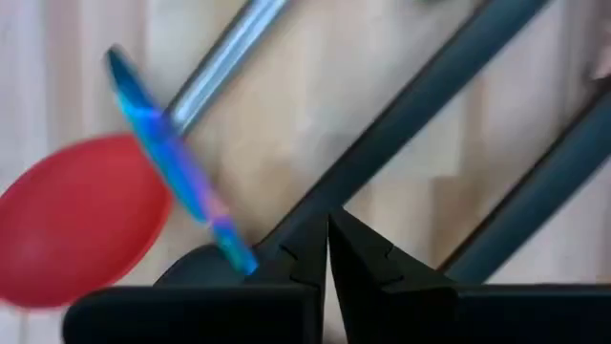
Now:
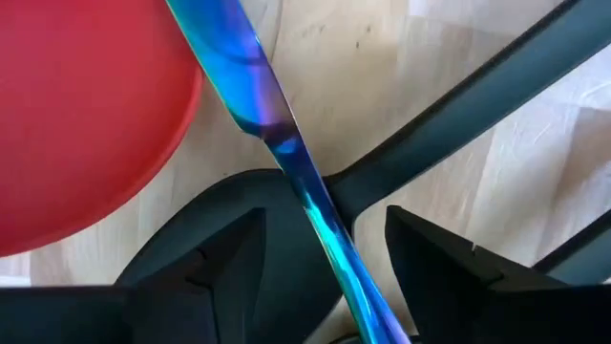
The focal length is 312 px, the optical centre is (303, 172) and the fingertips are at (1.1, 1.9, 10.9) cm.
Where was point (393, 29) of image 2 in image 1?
[289, 146]
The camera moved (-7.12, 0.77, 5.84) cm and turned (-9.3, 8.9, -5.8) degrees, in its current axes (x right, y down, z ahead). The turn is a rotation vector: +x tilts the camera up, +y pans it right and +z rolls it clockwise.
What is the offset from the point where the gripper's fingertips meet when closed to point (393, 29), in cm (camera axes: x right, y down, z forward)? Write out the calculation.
Same point in image 1: (289, 146)
Lens distortion: small
Corrected for the turn = (289, 146) rotated by (9.3, -8.9, 5.8) degrees = (244, 89)
Shift in x = 244 - 393 = -149 px
Pixels from centre = 244 - 303 = -59 px
Depth = (focal length * move right - pixels from centre * move ahead) / shift = (312 * (-7.12) - (-59) * 5.84) / (-149) = (-2221.44 - (-344.56)) / (-149) = -1876.88 / (-149) = 12.6 cm
Right of the camera = (x - centre x) * depth / focal length = (393 - 303) * 12.6 / 312 = 3.6 cm
Down from the camera = (y - centre y) * depth / focal length = (29 - 172) * 12.6 / 312 = -5.8 cm
From the fingertips = (right, down, depth) - fingertips = (3.6, -5.8, 12.6) - (1.1, 1.9, 10.9) = (2.5, -7.7, 1.7) cm
Between the fingers? no
